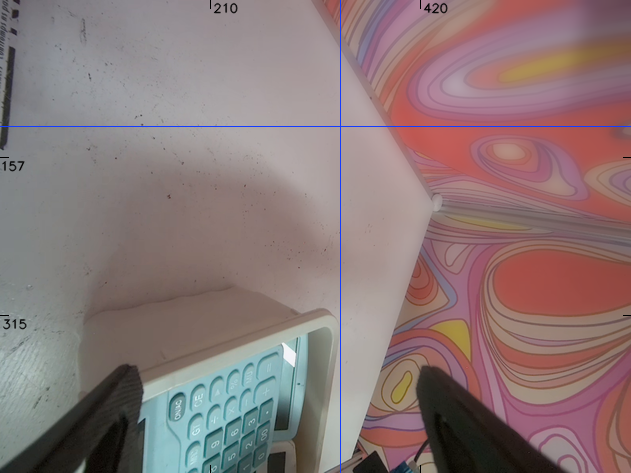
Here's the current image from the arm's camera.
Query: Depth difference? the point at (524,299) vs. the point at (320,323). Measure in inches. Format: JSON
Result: {"value_in": 17.9}
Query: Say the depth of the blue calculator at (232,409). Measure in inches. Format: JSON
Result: {"value_in": 7.9}
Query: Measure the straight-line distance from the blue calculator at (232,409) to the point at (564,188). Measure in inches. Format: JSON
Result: {"value_in": 29.1}
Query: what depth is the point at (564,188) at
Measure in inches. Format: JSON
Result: {"value_in": 23.7}
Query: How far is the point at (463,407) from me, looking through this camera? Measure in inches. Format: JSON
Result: {"value_in": 3.0}
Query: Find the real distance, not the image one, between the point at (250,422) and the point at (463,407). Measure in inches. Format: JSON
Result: {"value_in": 8.0}
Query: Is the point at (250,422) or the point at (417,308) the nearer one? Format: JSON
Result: {"value": "point at (250,422)"}
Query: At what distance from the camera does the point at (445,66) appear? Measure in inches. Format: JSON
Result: {"value_in": 16.6}
